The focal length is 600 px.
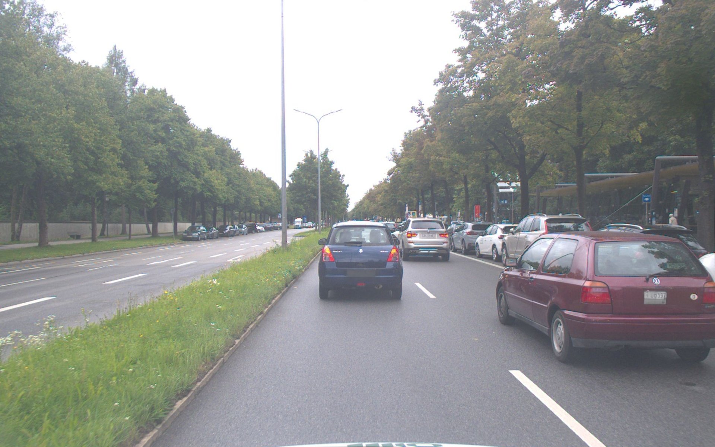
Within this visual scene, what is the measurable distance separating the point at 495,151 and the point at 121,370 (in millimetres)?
29555

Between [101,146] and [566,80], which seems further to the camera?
[101,146]

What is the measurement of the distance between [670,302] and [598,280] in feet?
2.21

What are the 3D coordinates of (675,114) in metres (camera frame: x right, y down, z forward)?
(7.01, -2.26, 13.50)

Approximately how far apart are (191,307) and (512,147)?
22.9 meters

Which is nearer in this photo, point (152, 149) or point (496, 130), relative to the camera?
point (496, 130)

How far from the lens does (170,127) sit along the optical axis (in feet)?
201

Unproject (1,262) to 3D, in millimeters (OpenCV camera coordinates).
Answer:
(-16269, 1829, 27024)

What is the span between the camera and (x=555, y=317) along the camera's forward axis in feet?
22.2

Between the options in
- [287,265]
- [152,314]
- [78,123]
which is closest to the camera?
[152,314]

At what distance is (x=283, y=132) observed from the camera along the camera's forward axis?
2193 centimetres

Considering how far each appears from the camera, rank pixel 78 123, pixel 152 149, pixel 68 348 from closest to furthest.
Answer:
pixel 68 348 < pixel 78 123 < pixel 152 149

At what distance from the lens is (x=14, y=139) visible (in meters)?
26.8

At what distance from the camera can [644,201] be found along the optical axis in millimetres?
31028

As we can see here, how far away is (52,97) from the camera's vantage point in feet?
114

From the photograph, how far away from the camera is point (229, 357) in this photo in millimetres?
6466

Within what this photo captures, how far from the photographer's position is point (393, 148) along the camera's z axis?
2915 inches

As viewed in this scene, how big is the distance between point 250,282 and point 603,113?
47.5 feet

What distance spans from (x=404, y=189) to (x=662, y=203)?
45.9 metres

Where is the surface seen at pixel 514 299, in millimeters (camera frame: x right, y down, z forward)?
(2201, 1105, 8772)

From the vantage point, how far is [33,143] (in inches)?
1062

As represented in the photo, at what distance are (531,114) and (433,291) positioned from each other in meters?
10.3

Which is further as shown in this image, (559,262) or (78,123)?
(78,123)
